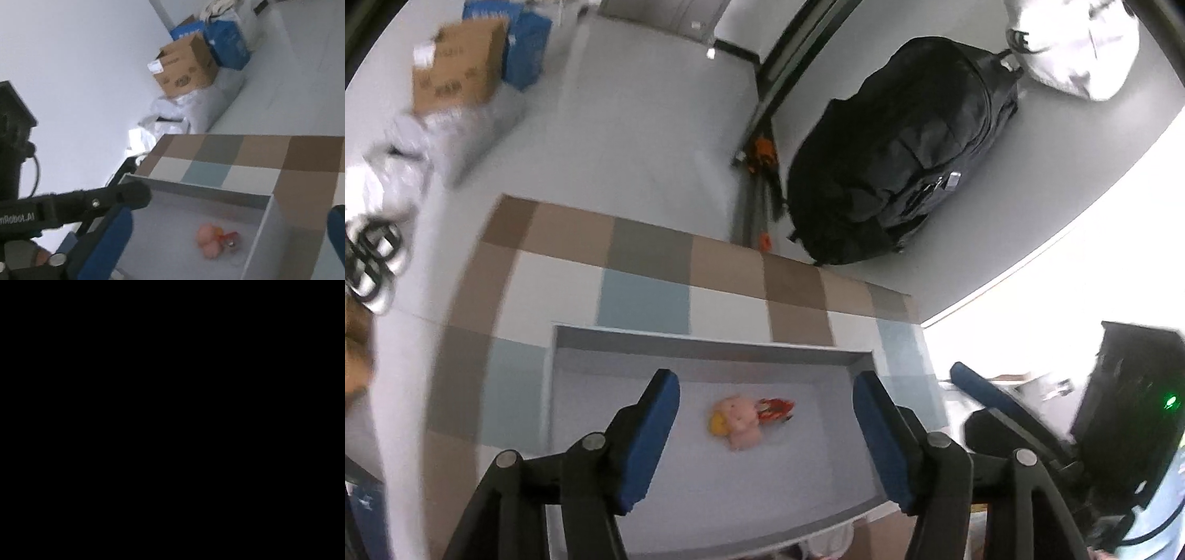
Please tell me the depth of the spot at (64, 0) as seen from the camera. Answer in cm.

92.2 centimeters.

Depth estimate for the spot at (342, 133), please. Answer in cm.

67.8 centimeters.

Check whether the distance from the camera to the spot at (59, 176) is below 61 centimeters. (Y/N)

N.

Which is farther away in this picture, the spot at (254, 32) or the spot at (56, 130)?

The spot at (254, 32).

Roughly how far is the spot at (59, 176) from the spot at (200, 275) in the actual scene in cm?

96.2 centimeters.

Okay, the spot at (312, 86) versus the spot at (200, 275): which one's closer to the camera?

The spot at (200, 275).

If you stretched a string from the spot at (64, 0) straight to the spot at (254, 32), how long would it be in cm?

113.7 centimeters.

